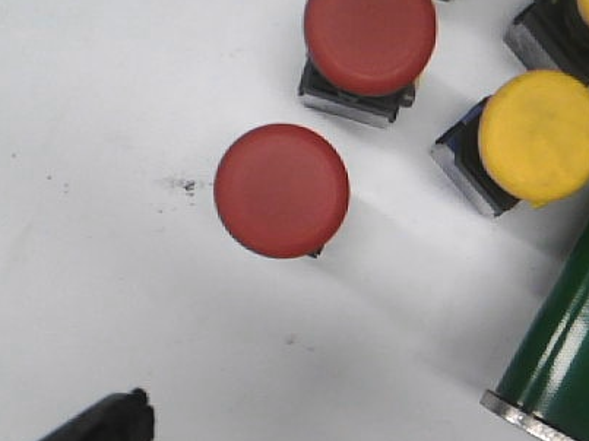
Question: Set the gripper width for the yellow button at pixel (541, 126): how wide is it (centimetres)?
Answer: 3.8

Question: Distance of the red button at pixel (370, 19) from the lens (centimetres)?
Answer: 20.4

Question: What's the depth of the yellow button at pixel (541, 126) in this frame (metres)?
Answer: 0.209

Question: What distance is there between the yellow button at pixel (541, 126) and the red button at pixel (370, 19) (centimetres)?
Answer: 5.7

